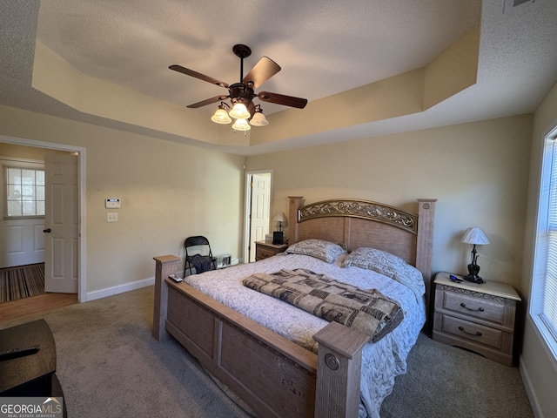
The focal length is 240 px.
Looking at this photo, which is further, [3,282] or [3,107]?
[3,282]

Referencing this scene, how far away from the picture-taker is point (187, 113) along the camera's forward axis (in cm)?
363

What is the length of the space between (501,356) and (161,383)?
300 cm

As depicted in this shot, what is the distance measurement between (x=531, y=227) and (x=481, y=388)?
1.44m

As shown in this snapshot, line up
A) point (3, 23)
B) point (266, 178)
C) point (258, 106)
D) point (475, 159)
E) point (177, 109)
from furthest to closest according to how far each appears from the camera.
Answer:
1. point (266, 178)
2. point (177, 109)
3. point (475, 159)
4. point (258, 106)
5. point (3, 23)

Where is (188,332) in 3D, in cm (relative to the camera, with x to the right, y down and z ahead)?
(-81, 111, 212)

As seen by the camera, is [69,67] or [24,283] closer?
[69,67]

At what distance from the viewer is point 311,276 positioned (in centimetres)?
238

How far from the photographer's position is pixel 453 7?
1.57 m

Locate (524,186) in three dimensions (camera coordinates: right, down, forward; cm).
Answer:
(243, -22, 233)

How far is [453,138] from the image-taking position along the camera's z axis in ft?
8.80

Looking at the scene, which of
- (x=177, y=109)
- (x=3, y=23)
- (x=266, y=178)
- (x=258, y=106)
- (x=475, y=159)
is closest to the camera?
(x=3, y=23)

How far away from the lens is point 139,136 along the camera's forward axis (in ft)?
11.8

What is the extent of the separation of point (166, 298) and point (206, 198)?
2.42 m

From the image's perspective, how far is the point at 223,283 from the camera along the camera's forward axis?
2.21 m

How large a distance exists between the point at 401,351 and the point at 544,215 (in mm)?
1608

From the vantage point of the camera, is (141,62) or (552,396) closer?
(552,396)

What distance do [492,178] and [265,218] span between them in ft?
12.5

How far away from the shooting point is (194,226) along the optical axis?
4.39m

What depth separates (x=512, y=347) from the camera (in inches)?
83.4

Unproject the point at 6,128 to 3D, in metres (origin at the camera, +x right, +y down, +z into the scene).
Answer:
(-3.03, -0.90, 2.62)

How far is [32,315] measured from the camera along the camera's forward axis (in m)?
2.80

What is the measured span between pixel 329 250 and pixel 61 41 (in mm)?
3412
